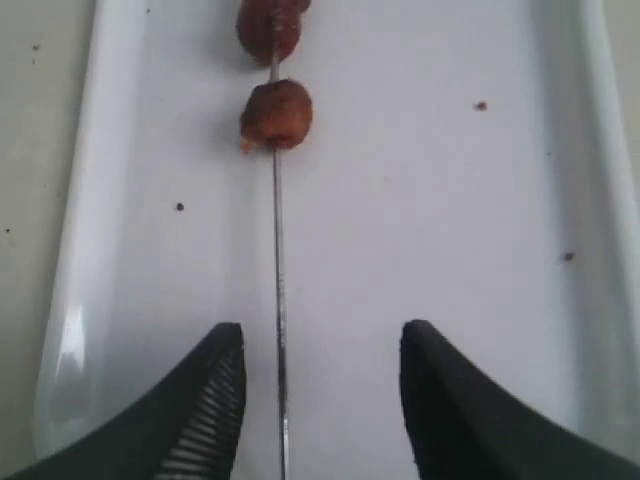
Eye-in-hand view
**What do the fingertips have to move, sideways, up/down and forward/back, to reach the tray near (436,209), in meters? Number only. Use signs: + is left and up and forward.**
-0.04, 0.02, 0.06

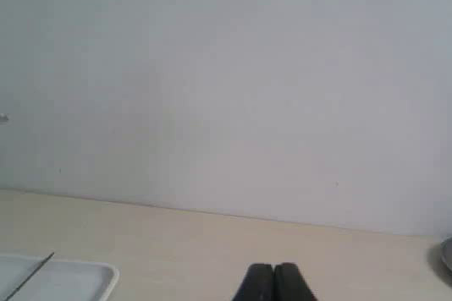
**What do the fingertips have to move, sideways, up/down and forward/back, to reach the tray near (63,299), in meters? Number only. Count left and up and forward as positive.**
0.22, -0.20, 0.28

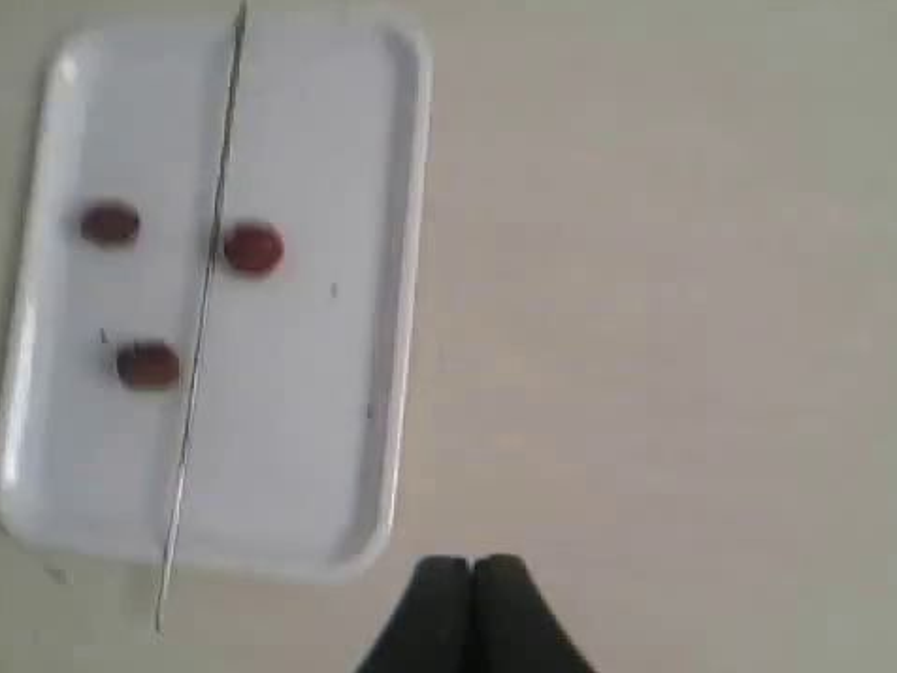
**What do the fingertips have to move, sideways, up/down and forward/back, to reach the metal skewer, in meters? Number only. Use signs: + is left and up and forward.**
0.10, 0.07, 0.37

